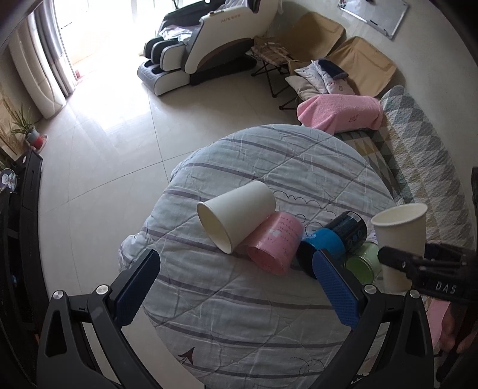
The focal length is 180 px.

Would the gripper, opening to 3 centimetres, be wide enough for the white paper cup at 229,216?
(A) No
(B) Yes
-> A
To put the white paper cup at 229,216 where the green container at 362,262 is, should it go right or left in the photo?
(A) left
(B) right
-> B
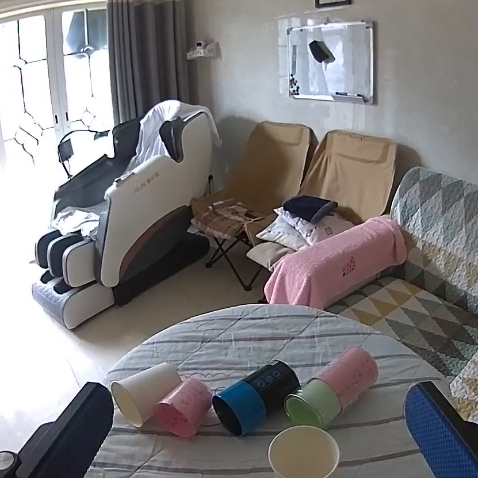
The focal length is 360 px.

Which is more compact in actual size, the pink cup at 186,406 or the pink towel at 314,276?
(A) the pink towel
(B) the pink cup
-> B
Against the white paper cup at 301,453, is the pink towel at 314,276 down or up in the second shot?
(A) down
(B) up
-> B
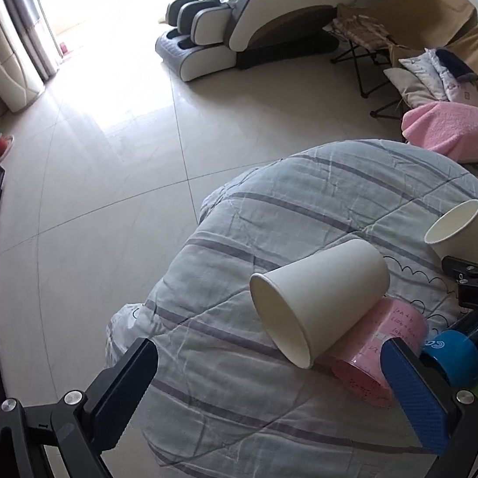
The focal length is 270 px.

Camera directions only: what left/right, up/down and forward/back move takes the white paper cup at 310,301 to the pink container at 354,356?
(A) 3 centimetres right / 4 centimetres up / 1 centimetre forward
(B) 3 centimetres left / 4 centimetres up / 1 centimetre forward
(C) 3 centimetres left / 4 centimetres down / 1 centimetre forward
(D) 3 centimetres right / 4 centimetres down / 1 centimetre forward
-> D
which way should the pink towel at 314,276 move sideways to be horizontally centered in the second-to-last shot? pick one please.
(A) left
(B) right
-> A
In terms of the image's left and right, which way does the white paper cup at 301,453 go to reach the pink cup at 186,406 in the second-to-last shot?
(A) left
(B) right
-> A
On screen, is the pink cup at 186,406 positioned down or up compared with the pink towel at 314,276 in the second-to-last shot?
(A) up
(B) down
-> B
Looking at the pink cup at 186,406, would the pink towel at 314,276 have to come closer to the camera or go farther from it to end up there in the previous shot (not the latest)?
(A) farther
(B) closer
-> B
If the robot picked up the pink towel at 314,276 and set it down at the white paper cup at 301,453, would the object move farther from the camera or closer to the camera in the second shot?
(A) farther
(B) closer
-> B
